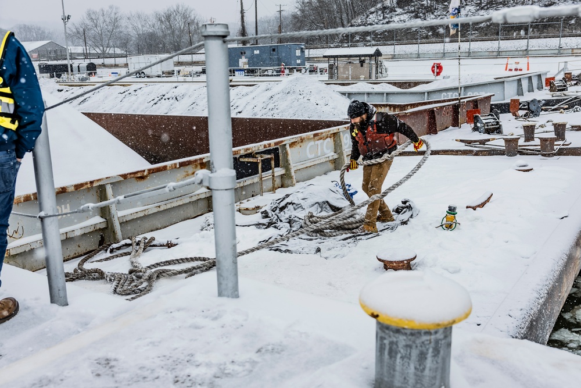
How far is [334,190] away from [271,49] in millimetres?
39452

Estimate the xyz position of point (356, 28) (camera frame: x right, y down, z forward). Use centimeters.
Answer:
(28, -69, 207)

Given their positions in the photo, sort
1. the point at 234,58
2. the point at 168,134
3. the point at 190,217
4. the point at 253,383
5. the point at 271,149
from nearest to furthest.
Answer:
the point at 253,383
the point at 190,217
the point at 271,149
the point at 168,134
the point at 234,58

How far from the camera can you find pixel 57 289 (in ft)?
10.2

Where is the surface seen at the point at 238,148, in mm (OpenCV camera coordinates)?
(-854, -744, 8102)

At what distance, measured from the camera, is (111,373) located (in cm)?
210

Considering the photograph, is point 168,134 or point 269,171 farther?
point 168,134

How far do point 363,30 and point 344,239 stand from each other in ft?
13.8

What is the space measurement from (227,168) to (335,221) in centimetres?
373

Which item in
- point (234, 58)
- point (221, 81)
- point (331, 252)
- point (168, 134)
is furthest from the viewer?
point (234, 58)

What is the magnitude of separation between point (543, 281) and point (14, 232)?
549 cm

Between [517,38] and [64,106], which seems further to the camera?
[517,38]

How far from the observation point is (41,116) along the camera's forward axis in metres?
2.87

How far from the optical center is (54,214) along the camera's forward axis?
3.00 metres

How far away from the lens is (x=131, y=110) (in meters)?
28.2

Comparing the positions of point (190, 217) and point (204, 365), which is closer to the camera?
point (204, 365)

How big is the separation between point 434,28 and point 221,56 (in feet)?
230

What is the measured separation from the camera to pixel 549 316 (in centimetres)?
422

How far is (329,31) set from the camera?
218cm

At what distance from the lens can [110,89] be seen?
3152 cm

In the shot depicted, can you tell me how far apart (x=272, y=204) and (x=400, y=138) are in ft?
21.2

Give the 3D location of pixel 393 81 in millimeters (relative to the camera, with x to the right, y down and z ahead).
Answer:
(5900, -6448, 28219)

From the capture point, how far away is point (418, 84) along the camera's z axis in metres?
27.8
